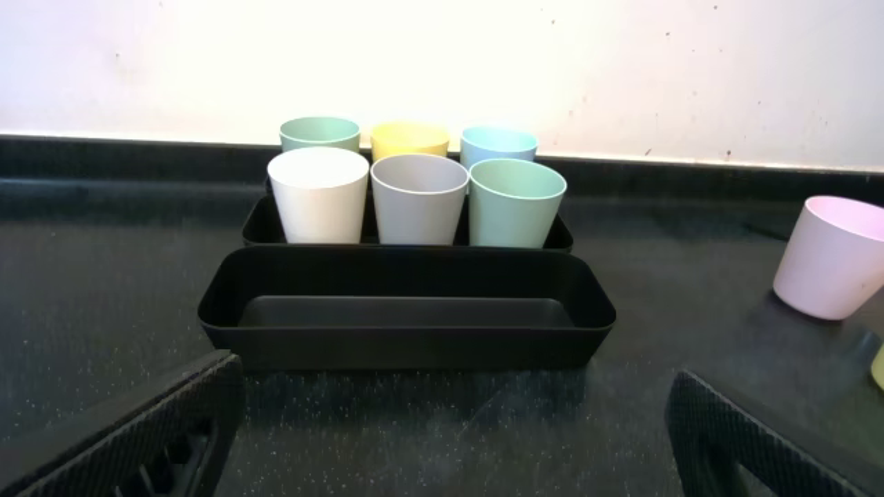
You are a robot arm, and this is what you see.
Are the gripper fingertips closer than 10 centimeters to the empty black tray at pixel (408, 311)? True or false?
False
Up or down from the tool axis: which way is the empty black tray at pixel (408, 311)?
Down
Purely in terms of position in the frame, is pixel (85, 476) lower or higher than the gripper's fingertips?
Lower
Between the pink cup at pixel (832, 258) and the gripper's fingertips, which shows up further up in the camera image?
The pink cup at pixel (832, 258)
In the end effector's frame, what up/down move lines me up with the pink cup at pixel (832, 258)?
Down 9.0 centimeters
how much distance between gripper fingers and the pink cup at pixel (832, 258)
41.1 centimeters
